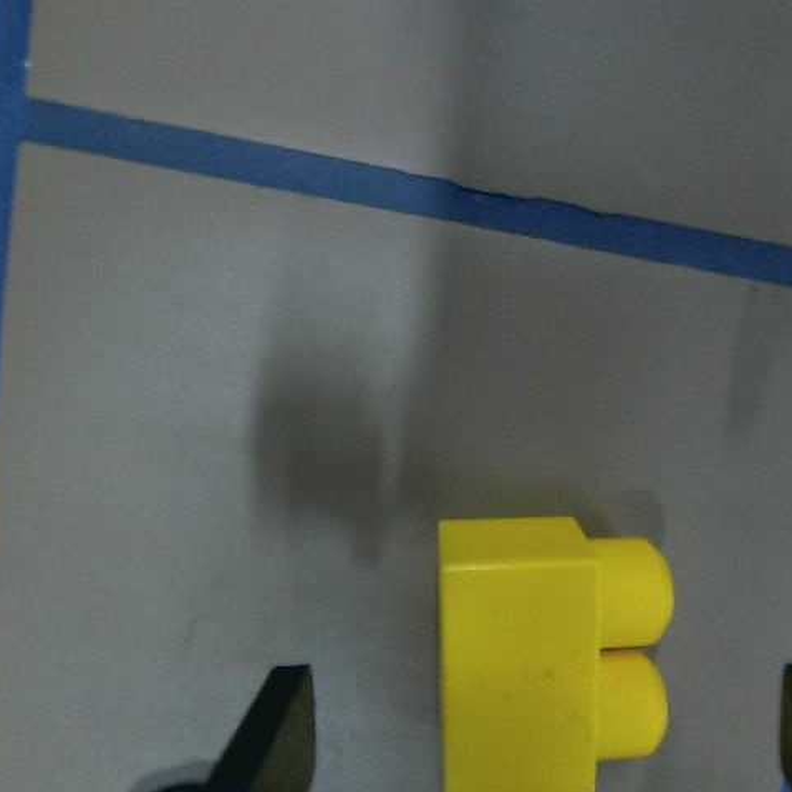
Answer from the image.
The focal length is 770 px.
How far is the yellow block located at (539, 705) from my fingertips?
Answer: 2.8 cm.
